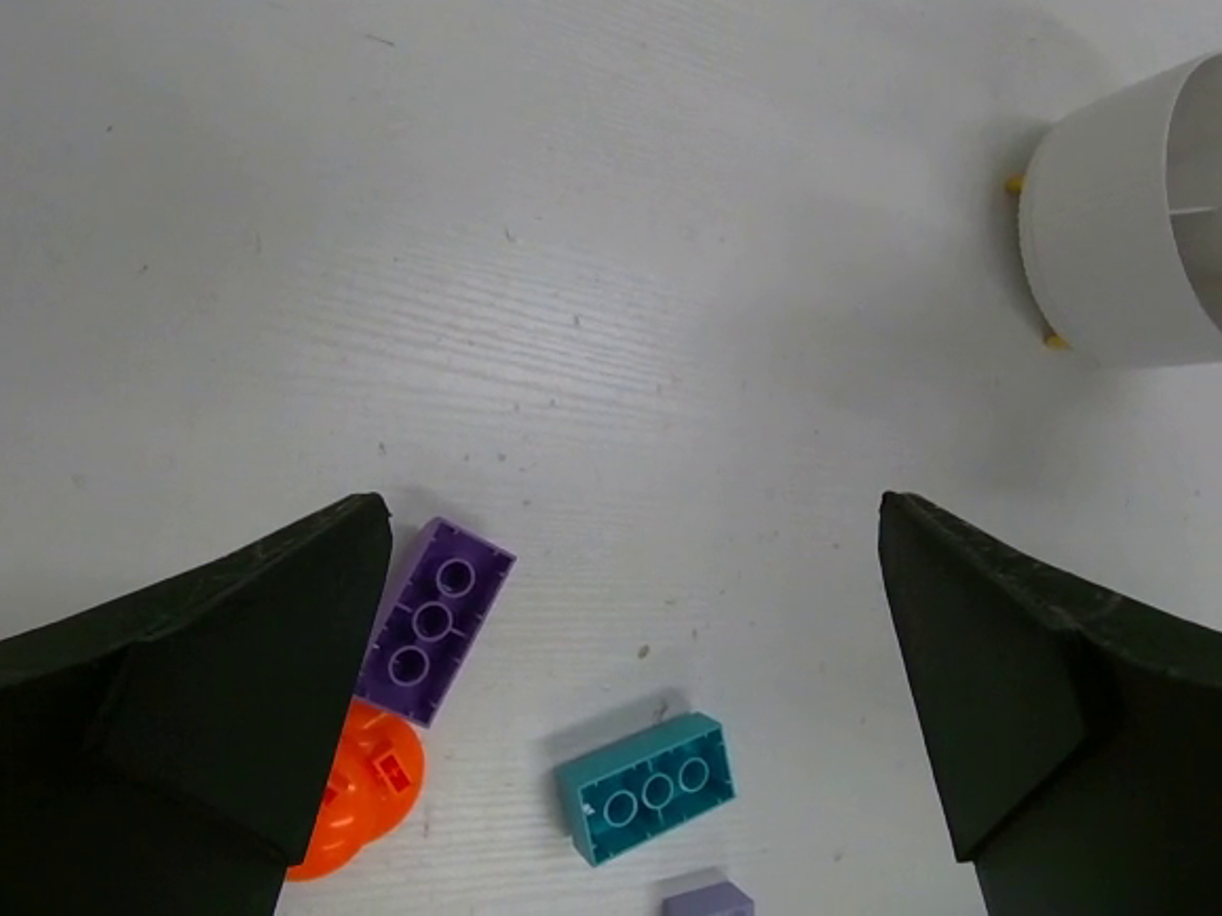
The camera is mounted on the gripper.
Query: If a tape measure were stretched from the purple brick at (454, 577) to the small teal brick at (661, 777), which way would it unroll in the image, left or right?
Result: right
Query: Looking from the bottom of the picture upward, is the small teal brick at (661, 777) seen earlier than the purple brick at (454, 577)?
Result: yes
